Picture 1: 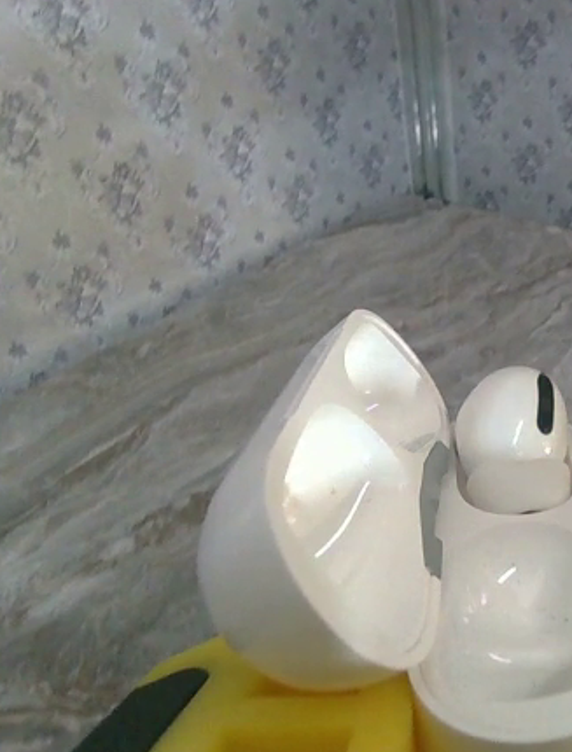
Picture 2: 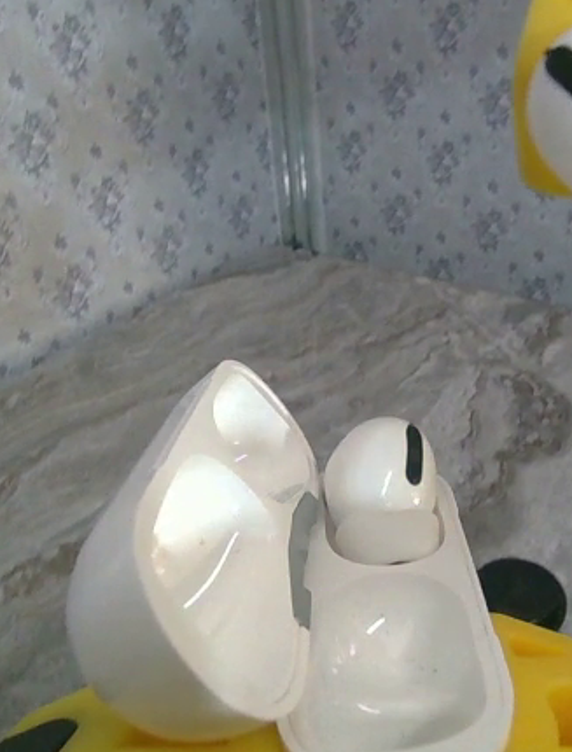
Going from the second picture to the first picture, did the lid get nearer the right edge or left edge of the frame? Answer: right edge
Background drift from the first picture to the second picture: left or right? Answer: left
